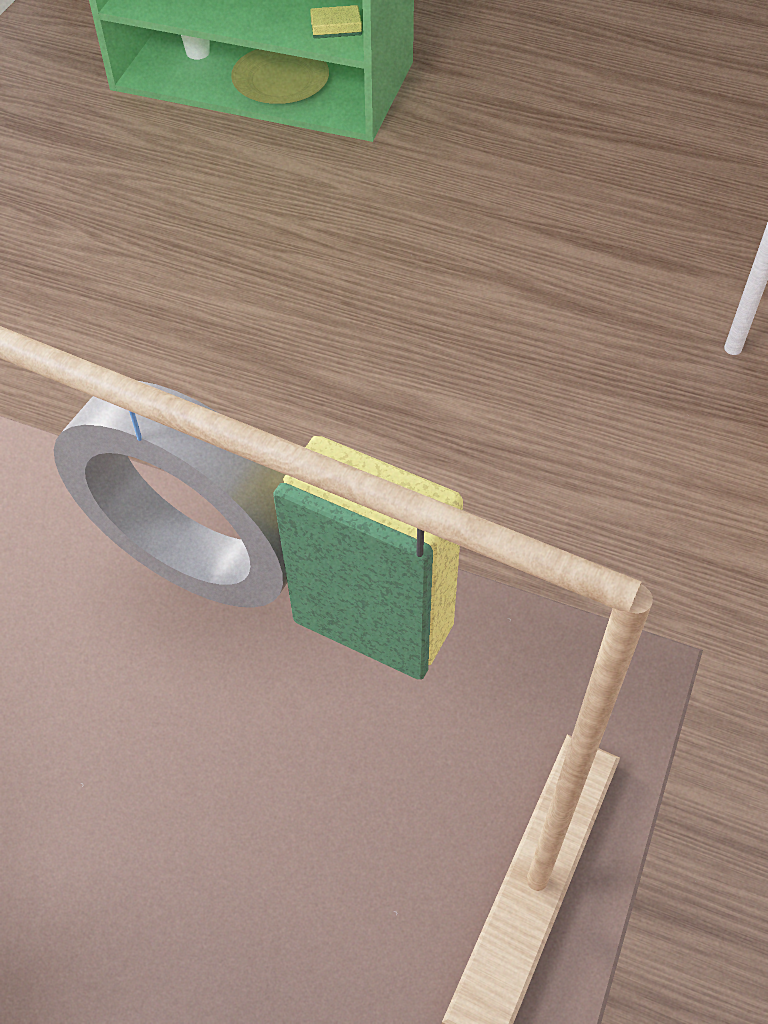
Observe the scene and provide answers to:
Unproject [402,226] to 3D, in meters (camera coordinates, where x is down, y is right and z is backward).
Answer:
(-0.508, 0.033, -2.031)

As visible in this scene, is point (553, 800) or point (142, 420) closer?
point (142, 420)

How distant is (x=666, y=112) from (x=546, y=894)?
6.447ft

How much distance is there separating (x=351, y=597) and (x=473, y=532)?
89 mm

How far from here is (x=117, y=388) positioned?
37.9 cm

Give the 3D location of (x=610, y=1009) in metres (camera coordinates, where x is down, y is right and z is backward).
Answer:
(0.563, 0.256, -1.291)

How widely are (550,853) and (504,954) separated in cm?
6.7

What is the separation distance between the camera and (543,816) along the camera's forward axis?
0.584 m

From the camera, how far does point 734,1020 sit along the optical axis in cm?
128.3

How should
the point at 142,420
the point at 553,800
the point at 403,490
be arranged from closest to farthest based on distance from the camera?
the point at 403,490
the point at 142,420
the point at 553,800

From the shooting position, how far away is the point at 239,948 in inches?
22.04

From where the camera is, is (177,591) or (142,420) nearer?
(142,420)

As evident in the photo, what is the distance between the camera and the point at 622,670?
1.201ft

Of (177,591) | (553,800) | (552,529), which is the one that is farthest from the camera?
(552,529)

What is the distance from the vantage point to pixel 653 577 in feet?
5.295

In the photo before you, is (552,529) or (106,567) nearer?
(106,567)

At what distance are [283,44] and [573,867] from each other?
1.829 metres

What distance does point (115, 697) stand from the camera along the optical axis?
0.637m

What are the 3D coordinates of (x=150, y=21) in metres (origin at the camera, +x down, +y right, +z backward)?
(-0.905, -0.431, -2.104)

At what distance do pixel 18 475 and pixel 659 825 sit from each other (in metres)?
0.984

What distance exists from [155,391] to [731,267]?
176.8 centimetres

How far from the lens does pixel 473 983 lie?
53.9cm

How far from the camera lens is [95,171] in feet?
6.960
